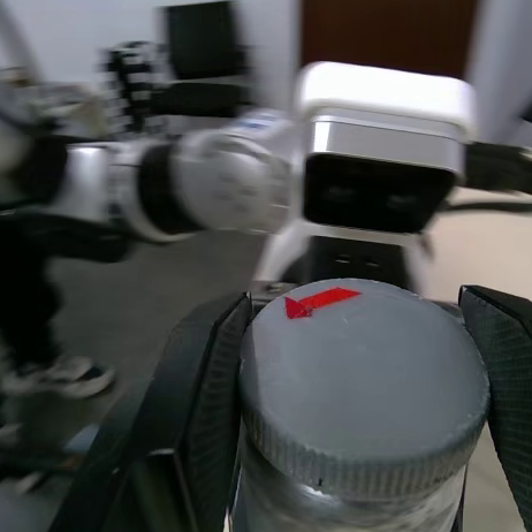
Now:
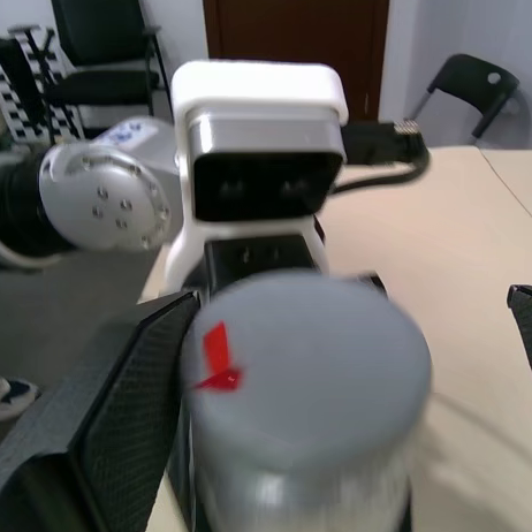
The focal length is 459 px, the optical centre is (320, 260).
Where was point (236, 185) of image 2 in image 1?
moved
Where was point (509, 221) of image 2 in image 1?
out of view
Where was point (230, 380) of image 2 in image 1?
moved
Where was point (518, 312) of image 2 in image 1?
on the gripper
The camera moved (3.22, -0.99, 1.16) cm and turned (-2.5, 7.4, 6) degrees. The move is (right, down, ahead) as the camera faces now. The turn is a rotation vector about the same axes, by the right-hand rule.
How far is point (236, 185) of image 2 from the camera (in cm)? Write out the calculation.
In image 1: it moved, so can't triangulate
Depth by eye ≈ 13.1 cm
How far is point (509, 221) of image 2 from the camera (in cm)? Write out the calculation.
In image 1: out of view, so can't triangulate
Depth by eye ≈ 52.2 cm
